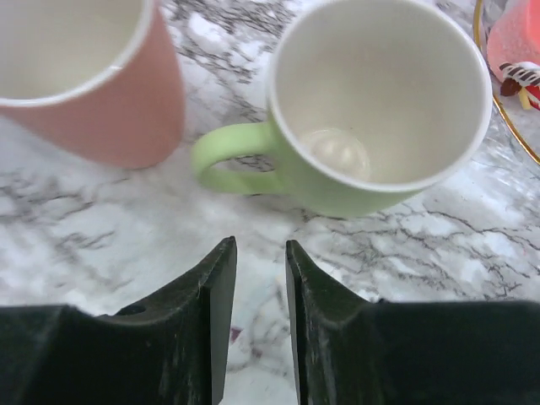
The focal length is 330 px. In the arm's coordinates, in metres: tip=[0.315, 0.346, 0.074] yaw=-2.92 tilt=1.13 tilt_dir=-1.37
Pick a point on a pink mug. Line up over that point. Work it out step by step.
Pink mug: pixel (126, 107)
Spot straight below the gripper: (261, 260)
Gap right in the picture ≈ -0.054 m
Gap up in the picture ≈ 0.055 m
Picture right, in the arm's axes = (cos(yaw), sin(yaw)) = (cos(-2.92), sin(-2.92)) = (-0.976, -0.220)
Picture up, in the arm's axes = (-sin(yaw), cos(yaw)) = (0.220, -0.976)
Move = gap right · picture right + gap up · picture up = -0.054 · (-0.976, -0.220) + 0.055 · (0.220, -0.976) = (0.065, -0.042) m
New position = tip + move = (0.315, 0.346) + (0.065, -0.042) = (0.380, 0.304) m
Distance to move = √(0.065² + (-0.042)²) = 0.077 m
Already lined up (within 0.02 m)? 0.077 ≥ 0.02, so no
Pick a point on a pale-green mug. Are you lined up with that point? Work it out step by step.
Pale-green mug: pixel (380, 83)
Spot straight below the gripper: (261, 260)
Gap right in the picture ≈ 0.060 m
Gap up in the picture ≈ 0.080 m
Picture right, in the arm's axes = (cos(yaw), sin(yaw)) = (cos(-2.92), sin(-2.92)) = (-0.976, -0.220)
Picture up, in the arm's axes = (-sin(yaw), cos(yaw)) = (0.220, -0.976)
Move = gap right · picture right + gap up · picture up = 0.060 · (-0.976, -0.220) + 0.080 · (0.220, -0.976) = (-0.041, -0.091) m
New position = tip + move = (0.315, 0.346) + (-0.041, -0.091) = (0.274, 0.255) m
Distance to move = √((-0.041)² + (-0.091)²) = 0.100 m
Lined up (within 0.02 m)? 0.100 ≥ 0.02, so no
